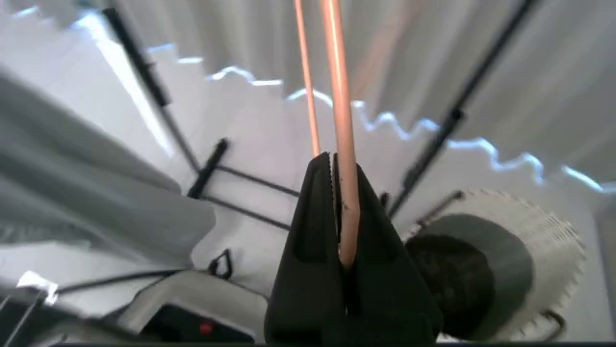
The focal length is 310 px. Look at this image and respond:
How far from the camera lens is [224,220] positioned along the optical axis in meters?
1.20

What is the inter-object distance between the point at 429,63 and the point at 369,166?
46.0cm

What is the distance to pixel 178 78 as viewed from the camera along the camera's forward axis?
5.013 ft

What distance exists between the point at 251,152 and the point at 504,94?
99.8 centimetres

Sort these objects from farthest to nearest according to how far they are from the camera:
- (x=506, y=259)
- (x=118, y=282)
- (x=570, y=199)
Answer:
1. (x=570, y=199)
2. (x=118, y=282)
3. (x=506, y=259)

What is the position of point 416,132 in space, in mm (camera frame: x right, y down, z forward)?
(502, -183, 1392)

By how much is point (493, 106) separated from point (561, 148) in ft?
1.05

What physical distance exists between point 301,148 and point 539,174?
1024 millimetres

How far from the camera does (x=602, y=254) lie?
1.15 metres

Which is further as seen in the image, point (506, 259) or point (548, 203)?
point (548, 203)

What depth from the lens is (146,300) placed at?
823mm

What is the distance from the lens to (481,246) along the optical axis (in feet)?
3.18

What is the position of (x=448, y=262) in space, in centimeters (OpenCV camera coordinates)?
(50.2, 31.2, 107.7)

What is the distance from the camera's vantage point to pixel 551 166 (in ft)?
4.11

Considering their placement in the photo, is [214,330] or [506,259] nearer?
[214,330]

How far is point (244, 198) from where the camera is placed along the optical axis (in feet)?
4.07

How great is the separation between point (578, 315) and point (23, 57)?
2660 millimetres

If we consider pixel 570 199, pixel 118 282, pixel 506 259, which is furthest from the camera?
pixel 570 199

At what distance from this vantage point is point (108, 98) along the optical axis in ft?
4.79

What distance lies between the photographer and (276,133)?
1394 mm

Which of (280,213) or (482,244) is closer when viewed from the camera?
(482,244)

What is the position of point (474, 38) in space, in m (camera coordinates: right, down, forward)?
(0.538, -0.426, 0.968)

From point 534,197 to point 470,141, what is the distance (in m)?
0.34
